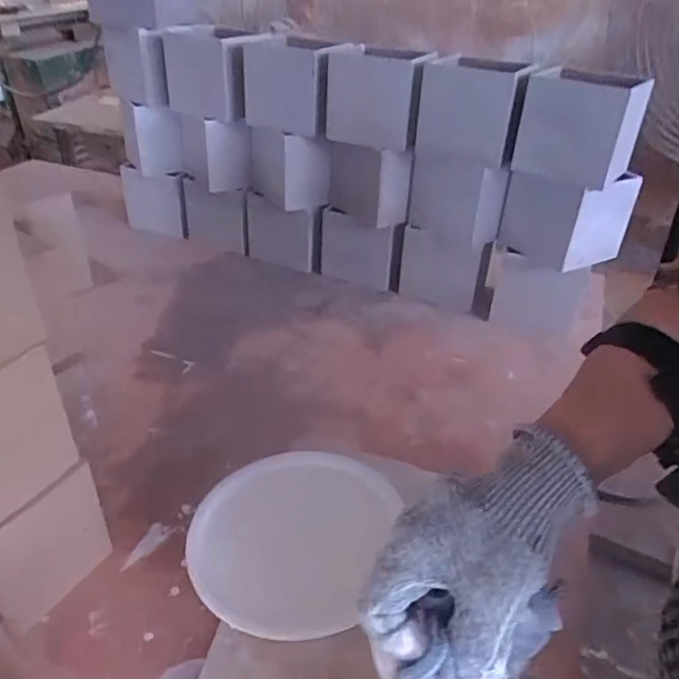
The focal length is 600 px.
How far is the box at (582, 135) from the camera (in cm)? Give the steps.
Edge pixels: (522, 112), (638, 136)
Physical span ≈ 14.1 cm
Apparent span = sqrt((638 - 522)^2 + (136 - 112)^2) = 118 px
Depth = focal length * physical span / apparent span = 600 * 14.1 / 118 = 71.7 cm
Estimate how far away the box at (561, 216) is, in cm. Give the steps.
Edge pixels: (501, 222), (629, 222)
Physical span ≈ 16.6 cm
Apparent span = 629 - 501 = 128 px
Depth = focal length * physical span / apparent span = 600 * 16.6 / 128 = 77.8 cm
